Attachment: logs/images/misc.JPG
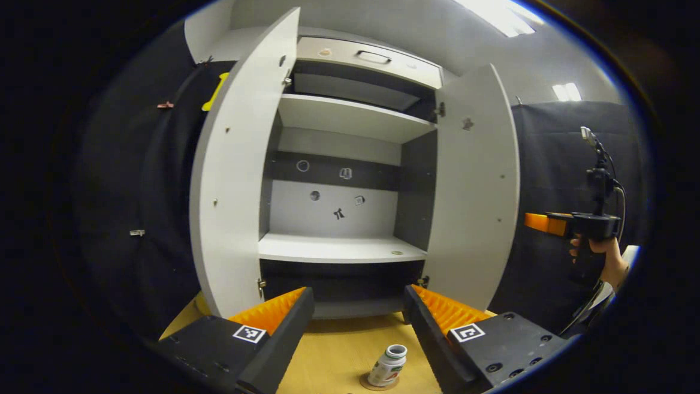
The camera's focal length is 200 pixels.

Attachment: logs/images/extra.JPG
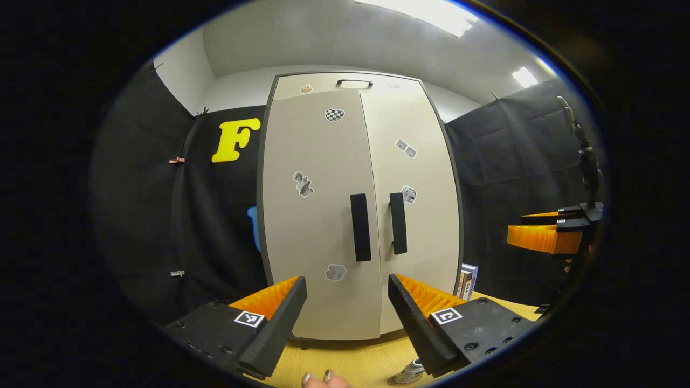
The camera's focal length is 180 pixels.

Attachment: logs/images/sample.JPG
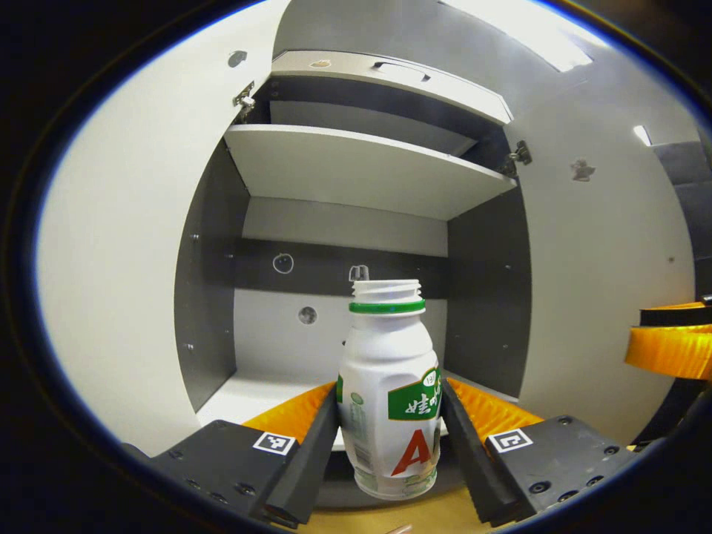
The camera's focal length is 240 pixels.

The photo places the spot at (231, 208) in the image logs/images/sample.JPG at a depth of 38.3 cm.
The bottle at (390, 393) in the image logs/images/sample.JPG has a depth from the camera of 9.3 cm.
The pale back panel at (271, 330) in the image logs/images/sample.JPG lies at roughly 46.4 cm from the camera.
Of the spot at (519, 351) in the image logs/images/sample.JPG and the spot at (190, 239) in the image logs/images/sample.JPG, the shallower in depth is the spot at (190, 239) in the image logs/images/sample.JPG.
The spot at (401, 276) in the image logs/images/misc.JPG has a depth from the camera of 63.6 cm.
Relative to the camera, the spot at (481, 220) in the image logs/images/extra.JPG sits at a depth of 87.5 cm.
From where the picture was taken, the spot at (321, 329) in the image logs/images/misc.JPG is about 51.2 cm away.
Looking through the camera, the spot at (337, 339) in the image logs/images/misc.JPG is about 46.1 cm away.
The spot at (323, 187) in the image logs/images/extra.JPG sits 37.9 cm from the camera.
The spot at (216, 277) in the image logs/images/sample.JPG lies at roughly 35.6 cm from the camera.
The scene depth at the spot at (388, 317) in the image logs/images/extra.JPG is 32.7 cm.
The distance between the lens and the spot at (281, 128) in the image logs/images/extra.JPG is 41.0 cm.
